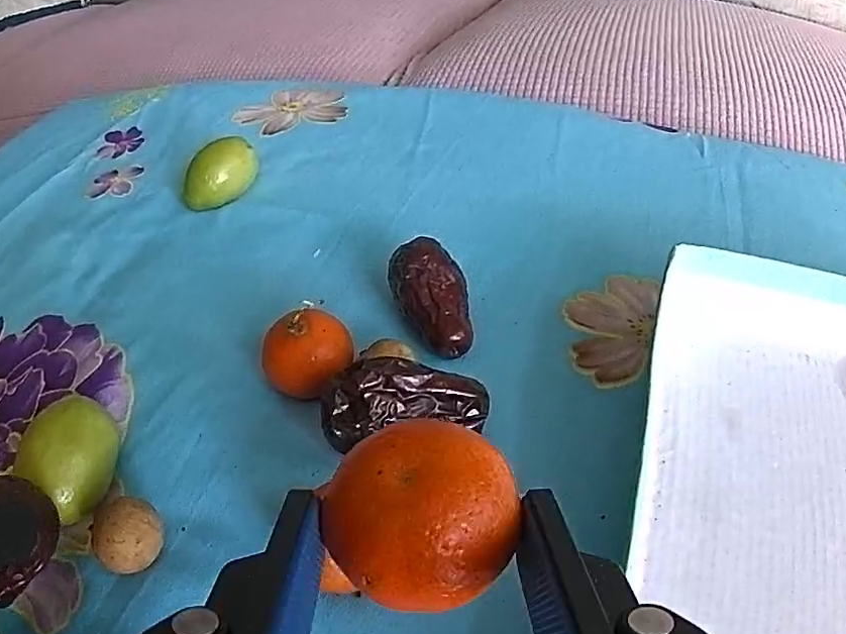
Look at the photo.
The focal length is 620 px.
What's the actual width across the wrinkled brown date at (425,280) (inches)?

1.1 inches

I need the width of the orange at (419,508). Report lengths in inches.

1.4 inches

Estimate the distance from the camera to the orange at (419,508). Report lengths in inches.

4.2 inches

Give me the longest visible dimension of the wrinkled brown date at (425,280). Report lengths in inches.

2.1 inches

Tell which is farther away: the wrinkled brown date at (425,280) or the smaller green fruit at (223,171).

the smaller green fruit

